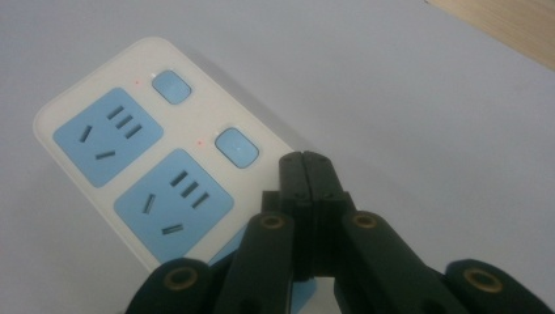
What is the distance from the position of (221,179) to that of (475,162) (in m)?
0.134

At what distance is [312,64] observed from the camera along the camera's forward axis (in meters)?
0.168

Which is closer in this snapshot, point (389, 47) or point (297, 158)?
point (297, 158)

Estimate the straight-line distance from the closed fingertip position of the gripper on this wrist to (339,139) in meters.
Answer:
0.050

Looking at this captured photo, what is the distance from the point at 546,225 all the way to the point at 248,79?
6.76 inches

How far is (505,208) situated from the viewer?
0.143 meters

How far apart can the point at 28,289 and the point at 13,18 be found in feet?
0.515

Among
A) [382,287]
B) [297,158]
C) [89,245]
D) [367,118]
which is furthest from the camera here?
[367,118]

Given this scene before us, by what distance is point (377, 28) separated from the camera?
7.06 inches

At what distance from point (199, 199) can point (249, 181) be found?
0.020 m

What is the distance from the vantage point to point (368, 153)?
151 mm

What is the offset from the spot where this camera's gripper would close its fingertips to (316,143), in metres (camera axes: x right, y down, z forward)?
(0.012, -0.014, 0.039)

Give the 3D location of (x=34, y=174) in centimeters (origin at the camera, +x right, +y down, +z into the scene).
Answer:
(-12.0, 0.9, 14.0)

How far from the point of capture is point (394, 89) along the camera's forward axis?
16.4 cm

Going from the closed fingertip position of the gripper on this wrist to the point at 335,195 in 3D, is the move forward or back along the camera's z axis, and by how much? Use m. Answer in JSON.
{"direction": "back", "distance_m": 0.032}

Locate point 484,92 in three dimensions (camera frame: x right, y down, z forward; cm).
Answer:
(12.2, -3.8, 16.6)

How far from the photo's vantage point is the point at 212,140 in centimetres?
11.9

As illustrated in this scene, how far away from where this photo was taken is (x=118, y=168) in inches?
4.46

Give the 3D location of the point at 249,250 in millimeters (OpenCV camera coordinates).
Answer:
(-6, 20, 61)

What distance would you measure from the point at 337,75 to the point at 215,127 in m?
0.084

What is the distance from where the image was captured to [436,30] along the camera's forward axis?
0.592 ft

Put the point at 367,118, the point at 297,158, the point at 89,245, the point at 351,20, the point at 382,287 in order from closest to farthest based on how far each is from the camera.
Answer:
1. the point at 382,287
2. the point at 297,158
3. the point at 89,245
4. the point at 367,118
5. the point at 351,20

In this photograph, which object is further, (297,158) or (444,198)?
(444,198)

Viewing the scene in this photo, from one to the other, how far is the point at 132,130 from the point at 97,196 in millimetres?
30

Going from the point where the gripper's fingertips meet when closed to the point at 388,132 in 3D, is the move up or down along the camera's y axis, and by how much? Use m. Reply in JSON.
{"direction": "up", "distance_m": 0.020}

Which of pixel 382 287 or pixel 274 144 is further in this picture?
pixel 274 144

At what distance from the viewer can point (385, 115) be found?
15.9 cm
